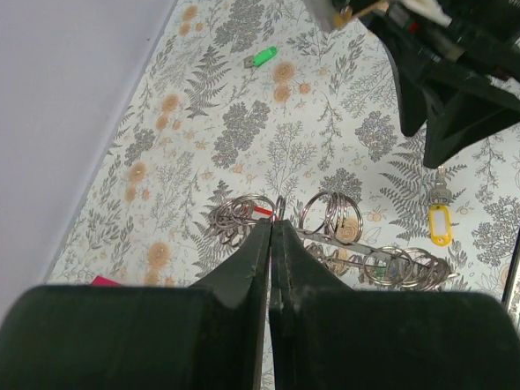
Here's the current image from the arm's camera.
- Would cropping away the left half of this picture keep the yellow tag near (x=439, y=217) in view?
- Yes
- Turned upside down by a half turn, would the image show the yellow tag near (x=439, y=217) in its right half?
- No
- Should someone behind the camera, looking the same way, grab the silver key near (x=439, y=195) with their right or left hand to avoid reaching across their body?
- Right
